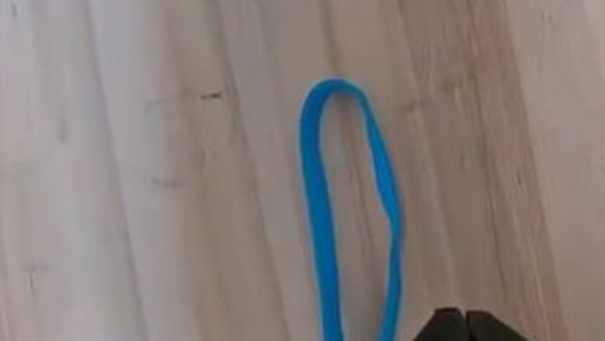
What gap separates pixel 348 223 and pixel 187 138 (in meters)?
0.064

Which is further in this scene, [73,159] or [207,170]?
[73,159]

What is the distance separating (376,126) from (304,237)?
0.125 ft

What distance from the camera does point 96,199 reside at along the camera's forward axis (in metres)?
0.227

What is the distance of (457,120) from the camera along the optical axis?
0.155 meters

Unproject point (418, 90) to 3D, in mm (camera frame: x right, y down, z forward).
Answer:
(31, -21, 162)

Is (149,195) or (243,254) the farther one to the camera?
(149,195)

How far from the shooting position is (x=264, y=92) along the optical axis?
190 mm

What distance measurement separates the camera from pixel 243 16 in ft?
0.646

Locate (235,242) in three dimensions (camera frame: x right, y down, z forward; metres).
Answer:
(-0.019, 0.022, 0.192)

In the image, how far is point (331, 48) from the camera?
0.585 ft

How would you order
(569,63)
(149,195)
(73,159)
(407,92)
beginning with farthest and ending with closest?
(73,159) > (149,195) > (407,92) > (569,63)

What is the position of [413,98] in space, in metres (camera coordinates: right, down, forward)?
(0.029, -0.019, 0.163)

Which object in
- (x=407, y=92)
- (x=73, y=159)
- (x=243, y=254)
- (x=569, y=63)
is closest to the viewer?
(x=569, y=63)

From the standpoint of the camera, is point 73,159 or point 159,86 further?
point 73,159

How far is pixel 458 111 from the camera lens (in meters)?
0.155

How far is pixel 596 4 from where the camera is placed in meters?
0.138

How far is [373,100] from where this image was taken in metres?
0.169

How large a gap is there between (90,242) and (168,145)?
0.048m

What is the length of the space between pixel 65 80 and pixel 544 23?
0.556 feet

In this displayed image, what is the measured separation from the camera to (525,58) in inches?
5.77

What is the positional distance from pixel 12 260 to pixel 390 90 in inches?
6.52
